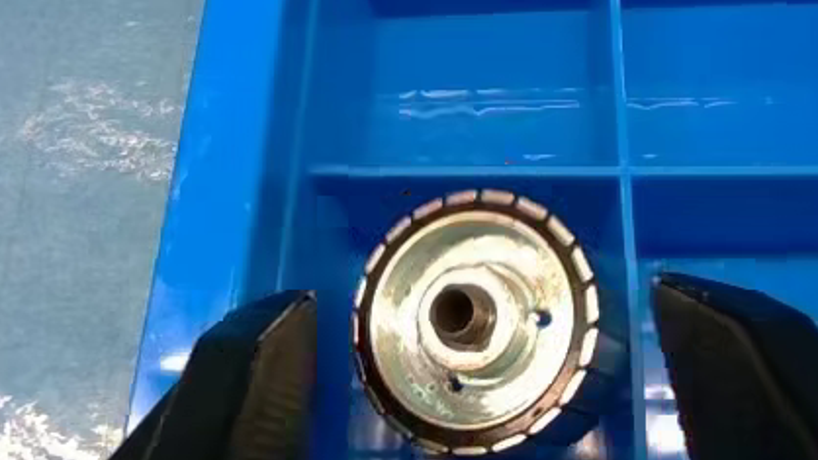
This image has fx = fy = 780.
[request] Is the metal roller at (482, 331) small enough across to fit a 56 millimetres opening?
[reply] yes
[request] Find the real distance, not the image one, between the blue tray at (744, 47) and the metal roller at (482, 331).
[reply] 93 millimetres
